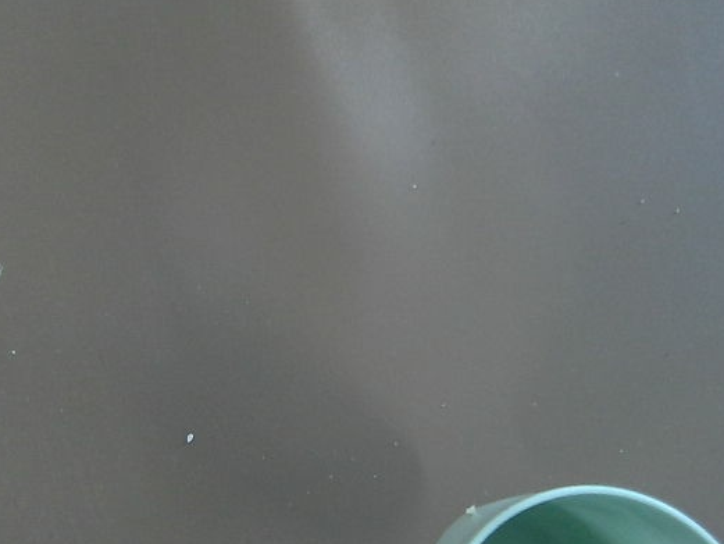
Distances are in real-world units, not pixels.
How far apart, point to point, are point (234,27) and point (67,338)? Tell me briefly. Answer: Straight line: 16.3 cm.
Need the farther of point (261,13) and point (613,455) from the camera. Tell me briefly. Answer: Point (261,13), by depth.
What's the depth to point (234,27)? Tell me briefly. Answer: 31.6 cm or so.
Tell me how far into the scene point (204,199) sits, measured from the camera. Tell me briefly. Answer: Its depth is about 29.8 cm.
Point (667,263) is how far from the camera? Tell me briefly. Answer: It's about 29.5 cm away.
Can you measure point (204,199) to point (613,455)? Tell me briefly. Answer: That's roughly 21.4 cm.
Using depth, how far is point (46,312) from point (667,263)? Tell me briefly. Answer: Approximately 28.0 cm.
